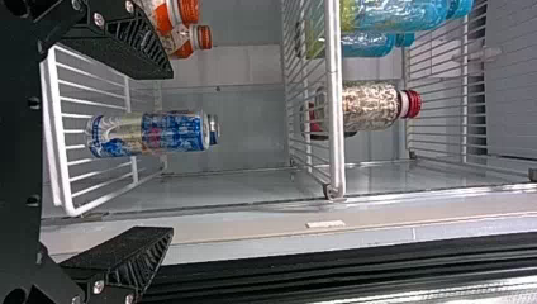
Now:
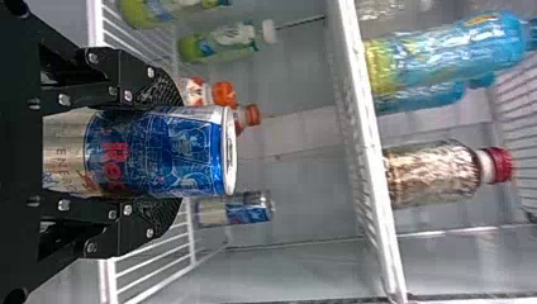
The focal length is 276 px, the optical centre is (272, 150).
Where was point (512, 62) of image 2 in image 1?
[433, 25]
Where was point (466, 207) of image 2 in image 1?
[371, 147]
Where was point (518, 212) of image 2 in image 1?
[405, 151]
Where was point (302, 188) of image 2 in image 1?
[240, 120]
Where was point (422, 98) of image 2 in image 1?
[361, 46]
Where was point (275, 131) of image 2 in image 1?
[218, 61]
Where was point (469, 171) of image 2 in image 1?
[394, 104]
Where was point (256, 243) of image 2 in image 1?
[192, 171]
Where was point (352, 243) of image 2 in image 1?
[283, 171]
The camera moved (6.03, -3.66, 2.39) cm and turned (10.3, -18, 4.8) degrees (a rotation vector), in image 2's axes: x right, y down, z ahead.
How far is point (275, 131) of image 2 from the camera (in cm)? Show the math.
Match in image 1: (218, 61)
Lens distortion: small
Corrected for the turn = (218, 61) rotated by (-10.3, 18, -4.8) degrees = (301, 115)
Disparity in x = 301 - 275 = 26 px
Pixels from centre = 301 - 272 = 29 px
Depth = (focal length × move right - pixels from centre × move ahead) / disparity = (276 × 6.03 - 29 × 2.39) / 26 = (1664.28 - 69.31) / 26 = 1594.97 / 26 = 61.3 cm
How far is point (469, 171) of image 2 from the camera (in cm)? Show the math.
Match in image 1: (394, 104)
Lens distortion: small
Corrected for the turn = (394, 104) rotated by (-10.3, 18, -4.8) degrees = (512, 134)
Disparity in x = 512 - 469 = 43 px
Pixels from centre = 512 - 272 = 240 px
Depth = (focal length × move right - pixels from centre × move ahead) / disparity = (276 × 6.03 - 240 × 2.39) / 43 = (1664.28 - 573.6) / 43 = 1090.68 / 43 = 25.4 cm
